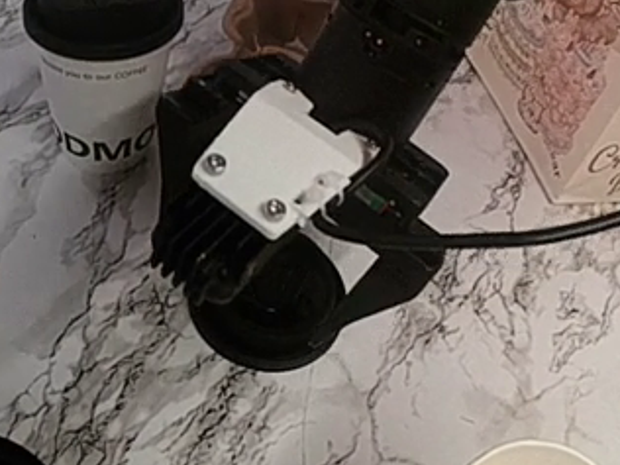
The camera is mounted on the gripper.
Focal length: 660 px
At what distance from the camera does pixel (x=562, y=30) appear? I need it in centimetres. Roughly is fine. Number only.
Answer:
44
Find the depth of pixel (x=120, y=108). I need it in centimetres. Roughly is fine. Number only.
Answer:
36
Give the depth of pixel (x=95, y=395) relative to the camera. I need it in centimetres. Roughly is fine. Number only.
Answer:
32
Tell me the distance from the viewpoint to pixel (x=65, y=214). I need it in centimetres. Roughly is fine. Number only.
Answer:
38
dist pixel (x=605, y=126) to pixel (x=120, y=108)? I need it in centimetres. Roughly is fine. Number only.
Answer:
31
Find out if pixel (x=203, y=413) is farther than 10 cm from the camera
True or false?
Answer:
True.
